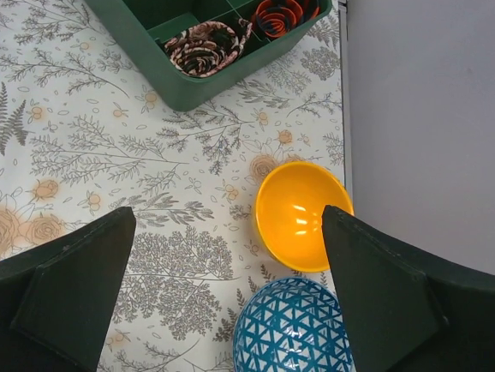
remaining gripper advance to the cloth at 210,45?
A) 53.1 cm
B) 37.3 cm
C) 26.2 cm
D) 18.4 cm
C
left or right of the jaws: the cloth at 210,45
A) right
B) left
B
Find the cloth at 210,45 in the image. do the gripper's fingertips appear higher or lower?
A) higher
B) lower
B
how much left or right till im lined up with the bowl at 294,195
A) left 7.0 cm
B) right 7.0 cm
B
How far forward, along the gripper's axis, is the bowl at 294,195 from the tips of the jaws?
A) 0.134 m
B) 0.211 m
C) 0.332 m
A
